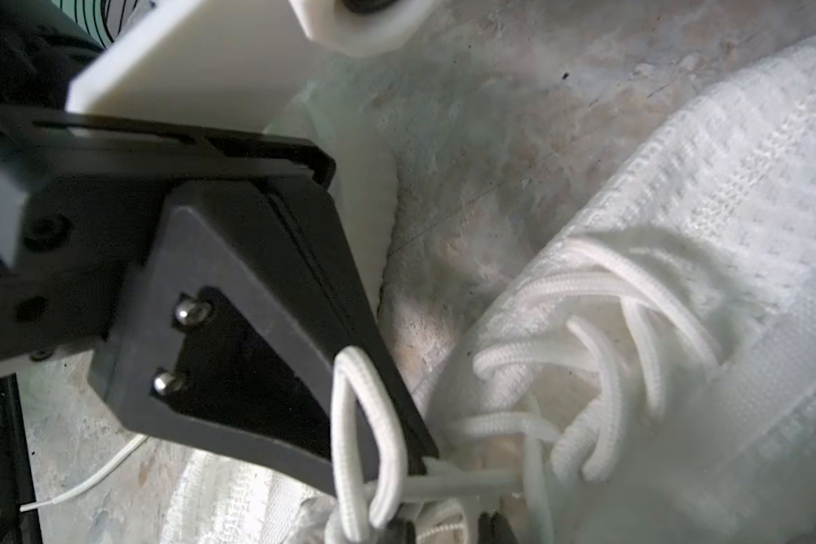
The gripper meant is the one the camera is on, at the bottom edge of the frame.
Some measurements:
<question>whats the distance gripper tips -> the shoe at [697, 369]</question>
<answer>Close to 6.7 cm.</answer>
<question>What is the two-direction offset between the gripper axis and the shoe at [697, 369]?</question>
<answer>It's 5.9 cm right and 2.1 cm up in the gripper's frame.</answer>
